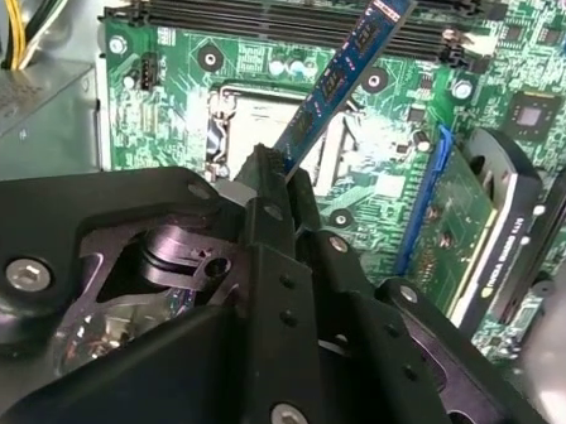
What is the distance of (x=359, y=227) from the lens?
0.894ft

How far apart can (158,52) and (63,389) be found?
0.195m

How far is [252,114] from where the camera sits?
0.775 ft

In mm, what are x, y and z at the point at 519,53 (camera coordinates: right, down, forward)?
(101, -68, 222)

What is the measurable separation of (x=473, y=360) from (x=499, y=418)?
14mm

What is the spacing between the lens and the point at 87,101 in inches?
9.42

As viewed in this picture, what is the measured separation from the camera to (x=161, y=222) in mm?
104

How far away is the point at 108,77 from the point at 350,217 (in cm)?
14.2

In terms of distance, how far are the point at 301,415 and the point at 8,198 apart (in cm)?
5.8

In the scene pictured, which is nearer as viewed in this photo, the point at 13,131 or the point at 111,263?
the point at 111,263

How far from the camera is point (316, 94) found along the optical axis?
0.163 meters

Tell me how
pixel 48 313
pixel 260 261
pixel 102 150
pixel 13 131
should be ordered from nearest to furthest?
1. pixel 48 313
2. pixel 260 261
3. pixel 13 131
4. pixel 102 150

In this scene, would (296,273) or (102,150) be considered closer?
(296,273)

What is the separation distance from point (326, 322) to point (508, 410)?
0.125 ft

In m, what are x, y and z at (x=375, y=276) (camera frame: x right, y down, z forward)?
(0.052, 0.037, 0.288)

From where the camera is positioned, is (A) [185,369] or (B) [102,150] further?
(B) [102,150]

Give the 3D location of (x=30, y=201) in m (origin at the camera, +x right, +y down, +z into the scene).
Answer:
(-0.043, -0.002, 0.082)

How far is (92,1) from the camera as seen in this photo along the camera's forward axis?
0.226 m

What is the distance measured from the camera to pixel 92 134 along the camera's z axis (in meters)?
0.252

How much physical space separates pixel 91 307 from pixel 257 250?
3.5 centimetres

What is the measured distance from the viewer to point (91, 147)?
25.3 centimetres

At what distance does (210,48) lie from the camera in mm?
226

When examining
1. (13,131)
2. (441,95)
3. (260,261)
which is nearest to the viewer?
(260,261)
